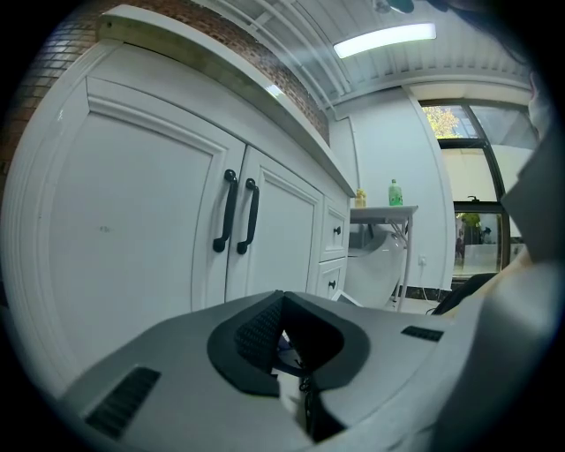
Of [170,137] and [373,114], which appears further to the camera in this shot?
[373,114]

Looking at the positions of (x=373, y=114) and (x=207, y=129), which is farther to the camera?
(x=373, y=114)

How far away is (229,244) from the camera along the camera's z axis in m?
0.193

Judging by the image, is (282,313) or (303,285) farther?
(303,285)

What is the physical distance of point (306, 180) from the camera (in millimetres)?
356

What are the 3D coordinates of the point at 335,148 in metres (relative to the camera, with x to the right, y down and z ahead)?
(0.813, -1.146, 1.775)

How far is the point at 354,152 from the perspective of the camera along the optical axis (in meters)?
1.586

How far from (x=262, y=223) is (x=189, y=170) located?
147 mm

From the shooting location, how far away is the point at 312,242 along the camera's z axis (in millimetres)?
381

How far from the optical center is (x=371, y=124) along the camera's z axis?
1.443 m

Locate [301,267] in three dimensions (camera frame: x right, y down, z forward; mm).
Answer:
(52, 113, 343)

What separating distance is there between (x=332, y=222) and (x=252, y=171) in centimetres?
37.6

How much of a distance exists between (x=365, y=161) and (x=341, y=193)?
1390 mm

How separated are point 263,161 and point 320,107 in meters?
2.375

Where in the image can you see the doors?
(132, 221)

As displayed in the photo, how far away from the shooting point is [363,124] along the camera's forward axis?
59.81 inches

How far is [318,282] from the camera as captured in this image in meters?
0.403

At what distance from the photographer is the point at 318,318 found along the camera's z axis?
0.067 meters
